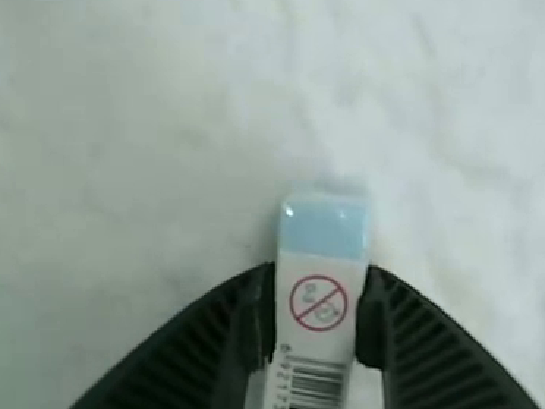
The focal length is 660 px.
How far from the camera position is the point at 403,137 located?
13.6cm

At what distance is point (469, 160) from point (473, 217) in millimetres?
12

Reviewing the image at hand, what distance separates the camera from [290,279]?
0.419 feet

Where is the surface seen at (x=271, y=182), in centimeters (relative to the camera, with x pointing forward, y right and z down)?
(14.2, 0.0, -0.5)

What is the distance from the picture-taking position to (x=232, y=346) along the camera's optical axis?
0.368ft

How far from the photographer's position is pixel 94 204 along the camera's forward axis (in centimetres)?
15.0

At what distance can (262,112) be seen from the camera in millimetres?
139

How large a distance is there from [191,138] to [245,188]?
1.6cm

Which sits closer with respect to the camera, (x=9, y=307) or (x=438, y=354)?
(x=438, y=354)

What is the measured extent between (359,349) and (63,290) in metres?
0.070

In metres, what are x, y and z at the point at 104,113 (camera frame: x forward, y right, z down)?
(0.146, -0.036, -0.020)

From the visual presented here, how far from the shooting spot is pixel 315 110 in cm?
13.8

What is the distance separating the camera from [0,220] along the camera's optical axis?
0.154 meters

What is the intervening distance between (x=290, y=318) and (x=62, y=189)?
0.060 m

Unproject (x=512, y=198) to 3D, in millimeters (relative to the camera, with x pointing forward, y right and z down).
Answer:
(135, 50, -1)

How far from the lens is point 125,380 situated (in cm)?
10.2

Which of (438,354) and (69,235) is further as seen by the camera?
(69,235)

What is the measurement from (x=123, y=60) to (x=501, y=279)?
0.093 meters

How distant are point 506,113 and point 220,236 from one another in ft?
0.217

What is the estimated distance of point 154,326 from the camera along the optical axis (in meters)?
0.152
